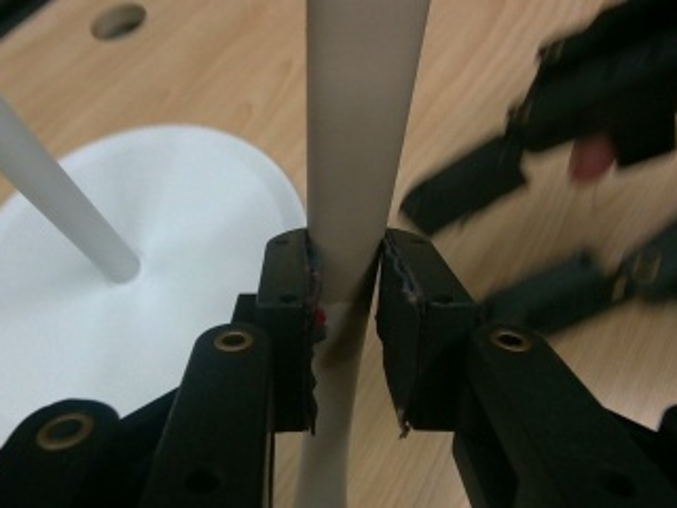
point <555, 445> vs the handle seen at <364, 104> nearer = point <555, 445>
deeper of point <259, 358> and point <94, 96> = point <94, 96>
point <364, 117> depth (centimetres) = 7.6
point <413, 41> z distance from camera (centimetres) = 7.0
